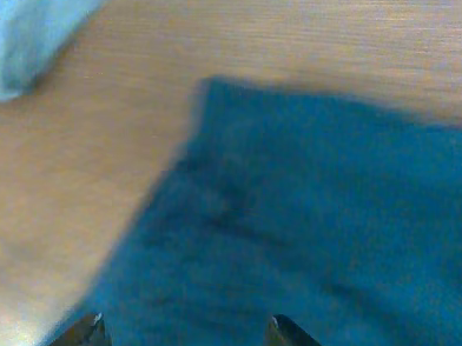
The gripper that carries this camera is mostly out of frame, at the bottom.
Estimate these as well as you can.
the blue cloth located at (376, 218) range from camera = 0.178 meters
the blue cloth located at (376, 218) side relative to gripper (left/right) = right
